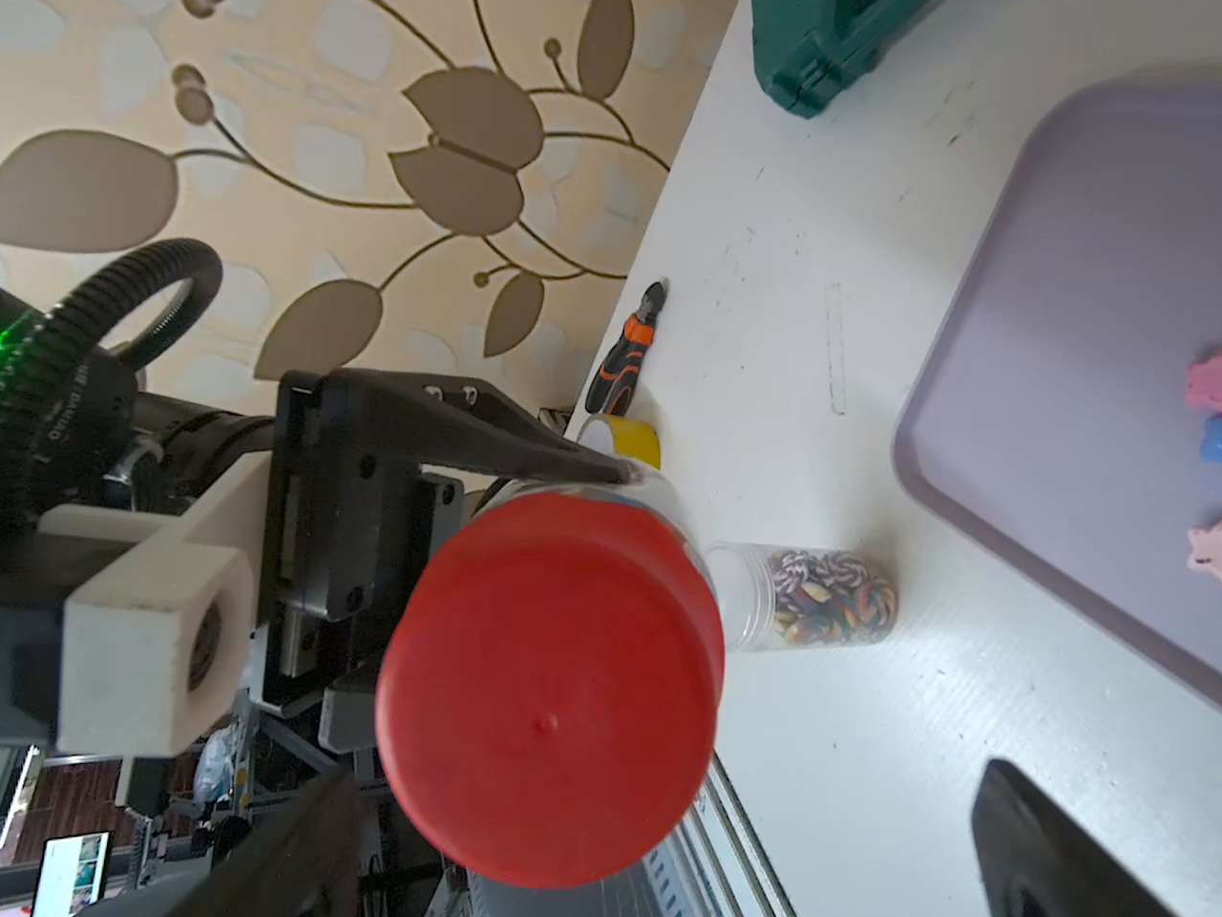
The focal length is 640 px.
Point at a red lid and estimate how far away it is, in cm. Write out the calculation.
Position in the image: (555, 653)
Edge pixels: (382, 668), (715, 714)
Size in pixels = √((715 - 382)² + (714 - 668)²) = 336 px
Physical size ≈ 6.1 cm
Depth = focal length · physical size / size in pixels = 640 · 6.1 / 336 = 11.6 cm
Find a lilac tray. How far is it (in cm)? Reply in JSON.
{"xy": [1172, 187], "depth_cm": 28.9}
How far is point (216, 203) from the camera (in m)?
0.599
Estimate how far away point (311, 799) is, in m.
0.084
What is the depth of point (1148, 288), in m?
0.293
